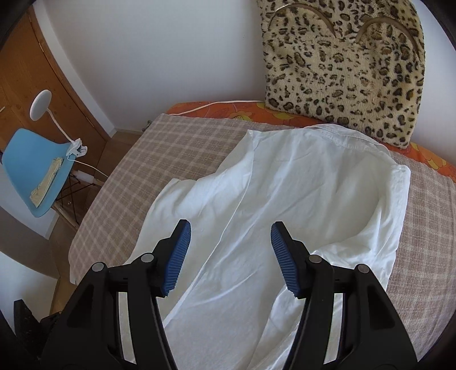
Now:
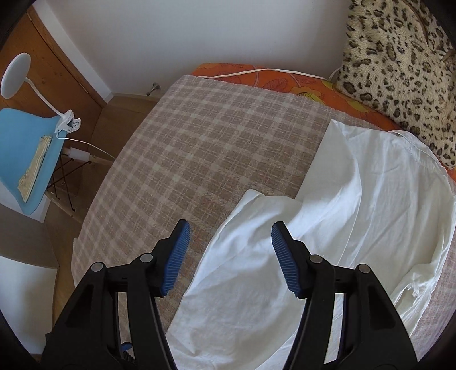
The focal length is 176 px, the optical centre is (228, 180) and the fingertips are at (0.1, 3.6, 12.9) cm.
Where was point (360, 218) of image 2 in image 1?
[259, 195]
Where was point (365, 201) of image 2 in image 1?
[266, 183]
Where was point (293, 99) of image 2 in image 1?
[226, 121]
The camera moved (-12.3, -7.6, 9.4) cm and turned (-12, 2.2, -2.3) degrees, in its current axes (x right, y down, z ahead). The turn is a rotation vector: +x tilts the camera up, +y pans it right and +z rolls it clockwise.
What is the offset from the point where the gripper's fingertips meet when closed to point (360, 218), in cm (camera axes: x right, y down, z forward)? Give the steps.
In image 1: (259, 195)
Lens distortion: too large to triangulate
Depth ≈ 16.6 cm
Right of the camera ≈ 15.9 cm
Down from the camera ≈ 4.7 cm
Offset = (right, down, depth) - fingertips = (15.9, 4.7, 16.6) - (0.1, 3.6, 12.9) = (15.8, 1.1, 3.7) cm
Between the fingers? no
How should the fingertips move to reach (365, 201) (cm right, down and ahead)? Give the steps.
In image 1: (266, 183)
Lens distortion: too large to triangulate
Depth ≈ 17.2 cm
Right of the camera ≈ 17.4 cm
Down from the camera ≈ 2.7 cm
Offset = (right, down, depth) - fingertips = (17.4, 2.7, 17.2) - (0.1, 3.6, 12.9) = (17.3, -0.9, 4.3) cm
Between the fingers? no
